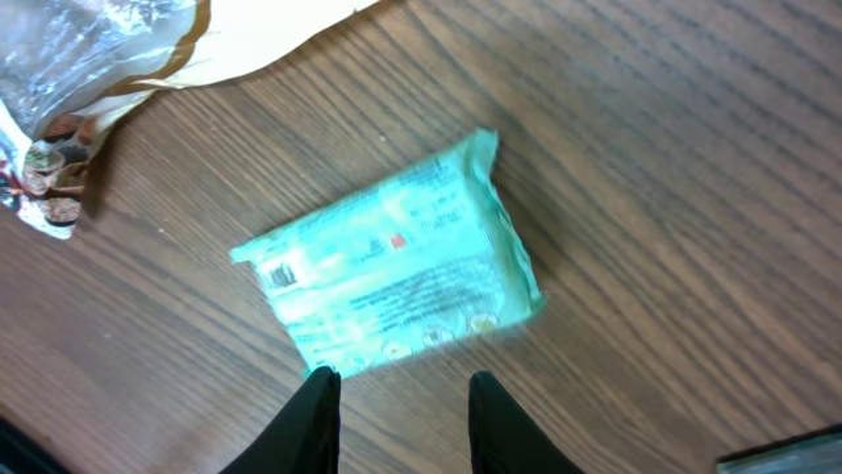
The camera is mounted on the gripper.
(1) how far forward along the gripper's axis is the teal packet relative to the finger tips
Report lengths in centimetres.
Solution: around 6 centimeters
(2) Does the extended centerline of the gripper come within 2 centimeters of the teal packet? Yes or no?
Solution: yes
